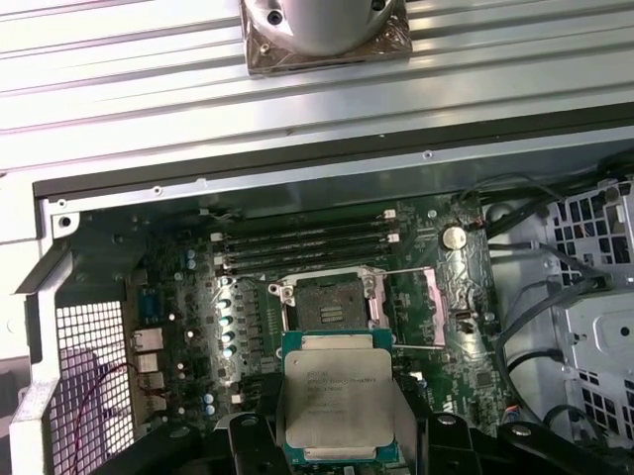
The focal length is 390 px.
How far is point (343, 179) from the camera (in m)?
0.25
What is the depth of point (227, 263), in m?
0.34
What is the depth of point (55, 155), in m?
0.37
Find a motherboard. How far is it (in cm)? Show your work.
Position in the image: (401, 266)
Edge pixels: (134, 334), (497, 312)
Size in the image = √((497 − 134)² + (334 − 312)²) = 364 px
True size ≈ 30.2 cm
Distance from the camera = focal length × true size / size in the image = 390 × 30.2 / 364 = 32.4 cm
